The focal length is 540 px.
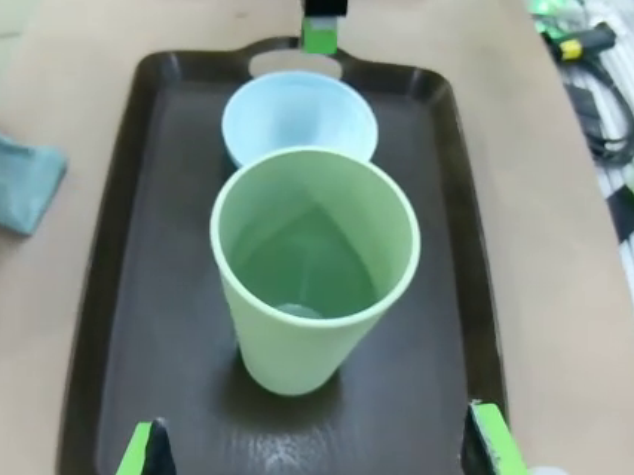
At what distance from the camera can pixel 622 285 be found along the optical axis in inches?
16.82

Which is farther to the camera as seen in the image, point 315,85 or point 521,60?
point 521,60

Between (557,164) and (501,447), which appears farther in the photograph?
(557,164)

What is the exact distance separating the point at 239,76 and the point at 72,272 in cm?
23.2

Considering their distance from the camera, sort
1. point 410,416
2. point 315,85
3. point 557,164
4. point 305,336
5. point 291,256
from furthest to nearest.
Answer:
1. point 557,164
2. point 315,85
3. point 410,416
4. point 291,256
5. point 305,336

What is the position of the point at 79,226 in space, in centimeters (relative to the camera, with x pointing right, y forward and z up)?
(-18.4, 39.2, 0.9)

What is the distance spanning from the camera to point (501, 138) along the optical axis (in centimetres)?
49.2

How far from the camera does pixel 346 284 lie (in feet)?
1.038

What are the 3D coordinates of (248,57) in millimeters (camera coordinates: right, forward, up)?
(-60, 469, 164)

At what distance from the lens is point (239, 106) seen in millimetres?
396

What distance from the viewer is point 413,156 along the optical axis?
460 mm

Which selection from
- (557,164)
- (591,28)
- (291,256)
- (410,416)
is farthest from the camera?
(591,28)

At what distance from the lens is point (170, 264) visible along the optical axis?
0.383m

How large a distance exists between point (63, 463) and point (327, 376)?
0.173 meters

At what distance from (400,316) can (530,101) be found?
29.7 centimetres

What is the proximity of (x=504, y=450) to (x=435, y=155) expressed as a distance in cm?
38.0

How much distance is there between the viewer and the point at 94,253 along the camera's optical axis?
352 millimetres

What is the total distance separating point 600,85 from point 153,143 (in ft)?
2.393

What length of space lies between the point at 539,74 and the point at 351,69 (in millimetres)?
230

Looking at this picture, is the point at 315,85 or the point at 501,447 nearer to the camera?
the point at 501,447

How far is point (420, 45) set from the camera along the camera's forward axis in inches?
21.56

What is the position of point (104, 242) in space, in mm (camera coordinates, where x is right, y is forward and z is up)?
(-151, 364, -3)

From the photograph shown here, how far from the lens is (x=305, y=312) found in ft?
1.203
